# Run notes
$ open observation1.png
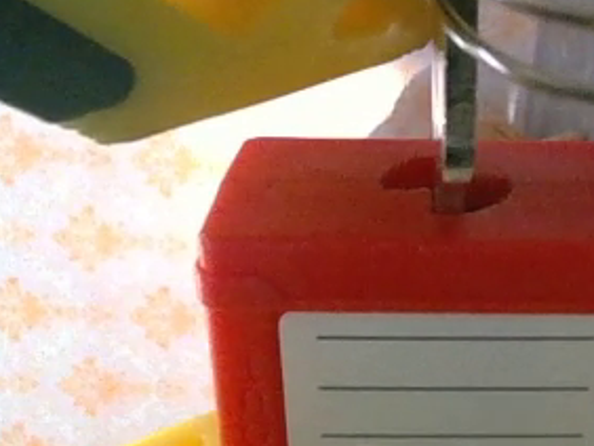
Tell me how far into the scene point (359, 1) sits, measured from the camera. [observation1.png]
6.5 cm
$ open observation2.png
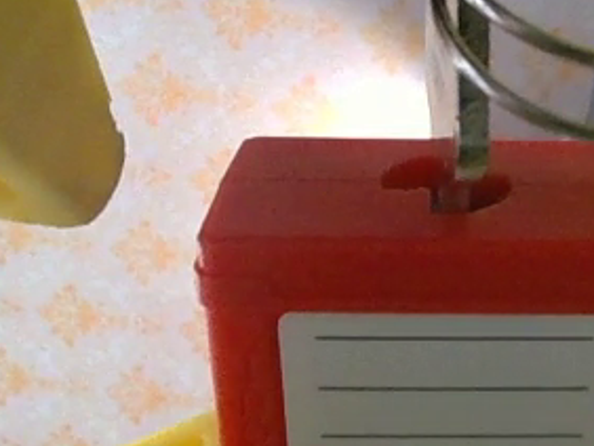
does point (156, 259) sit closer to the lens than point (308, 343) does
No
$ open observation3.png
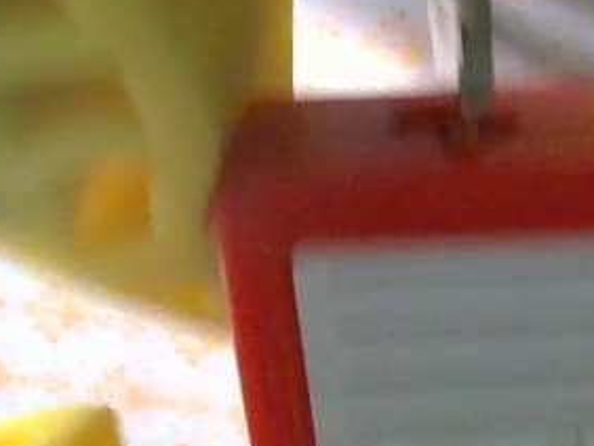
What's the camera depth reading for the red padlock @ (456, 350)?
6.8 cm
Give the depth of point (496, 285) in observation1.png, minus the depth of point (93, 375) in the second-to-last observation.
-73.4 cm
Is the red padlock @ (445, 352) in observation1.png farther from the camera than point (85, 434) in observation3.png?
No
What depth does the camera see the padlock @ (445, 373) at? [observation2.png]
6.4 cm
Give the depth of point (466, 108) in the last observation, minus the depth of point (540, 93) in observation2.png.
-56.3 cm
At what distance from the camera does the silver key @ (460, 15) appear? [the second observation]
6.4 cm
